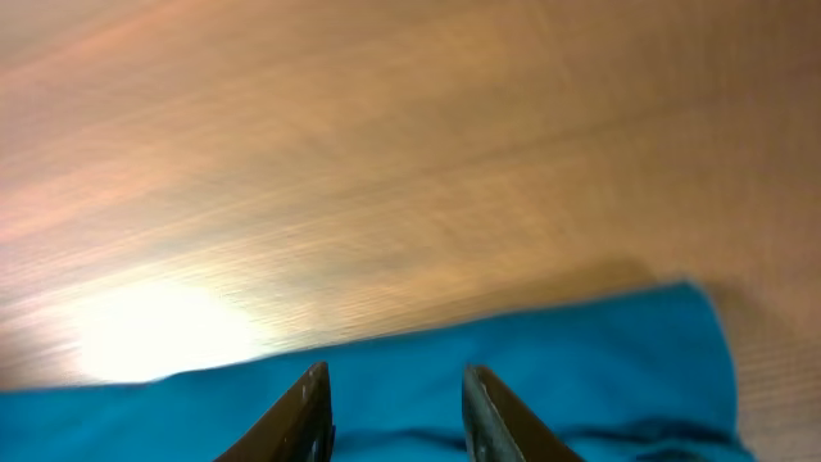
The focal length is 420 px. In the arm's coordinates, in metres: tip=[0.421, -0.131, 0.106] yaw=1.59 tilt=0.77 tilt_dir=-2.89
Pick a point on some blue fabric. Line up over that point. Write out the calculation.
Blue fabric: at (613, 363)
Where the gripper would land: (458, 373)
Error right in the picture ≈ 0.070 m
Error up in the picture ≈ 0.004 m
Picture right, in the arm's axes = (cos(yaw), sin(yaw)) = (cos(1.59), sin(1.59)) = (-0.019, 1.000)
Picture up, in the arm's axes = (-sin(yaw), cos(yaw)) = (-1.000, -0.019)
Move = error right * picture right + error up * picture up = 0.070 * (-0.019, 1.000) + 0.004 * (-1.000, -0.019) = (-0.005, 0.070) m
New position = tip + move = (0.421, -0.131) + (-0.005, 0.070) = (0.416, -0.061) m
Distance to move = sqrt((-0.005)^2 + 0.070^2) = 0.070 m
Lined up before moving (within 0.02 m)? 0.070 >= 0.02, so no
